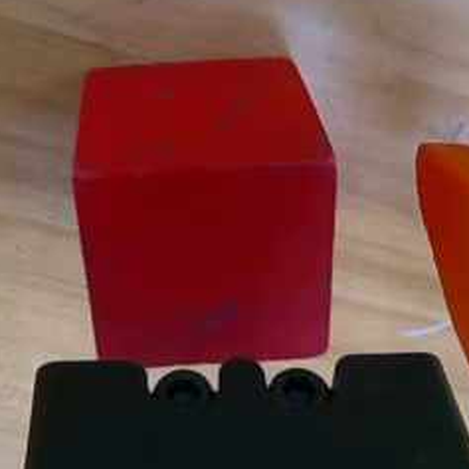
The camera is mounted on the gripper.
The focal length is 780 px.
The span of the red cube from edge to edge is 3.8 cm.
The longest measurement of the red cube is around 5.4 cm.
